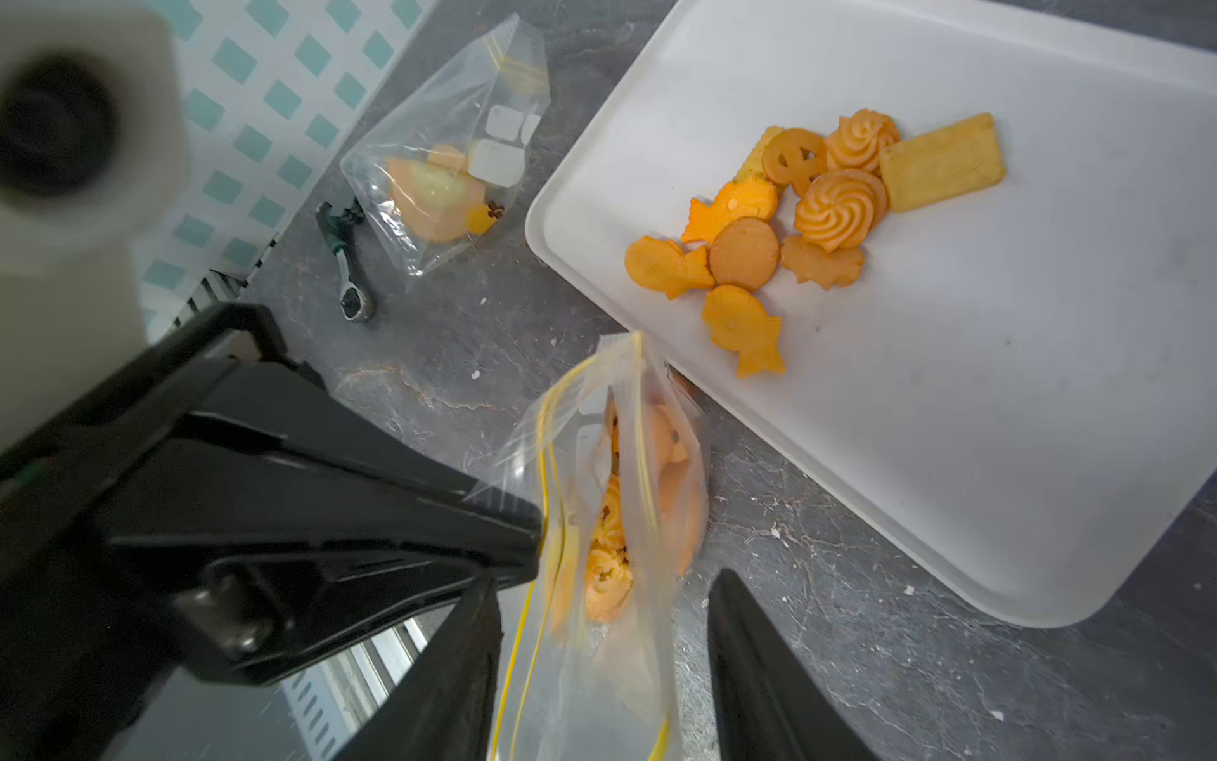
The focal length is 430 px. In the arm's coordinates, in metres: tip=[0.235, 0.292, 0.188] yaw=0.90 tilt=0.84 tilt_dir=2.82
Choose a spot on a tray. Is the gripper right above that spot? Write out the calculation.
Tray: at (988, 395)
Spot straight below the gripper: (707, 554)
Offset right in the picture: about 0.148 m
Offset up in the picture: about 0.077 m
Picture right, in the arm's axes = (cos(yaw), sin(yaw)) = (cos(0.90), sin(0.90)) = (0.622, 0.783)
Picture up, in the arm's axes = (-sin(yaw), cos(yaw)) = (-0.783, 0.622)
Move = offset right * picture right + offset up * picture up = 0.148 * (0.622, 0.783) + 0.077 * (-0.783, 0.622) = (0.032, 0.164) m
Target = tip + move = (0.235, 0.292) + (0.032, 0.164) = (0.267, 0.456) m
Distance to move = sqrt(0.032^2 + 0.164^2) = 0.167 m
Lined up (within 0.02 m)? 0.167 >= 0.02, so no
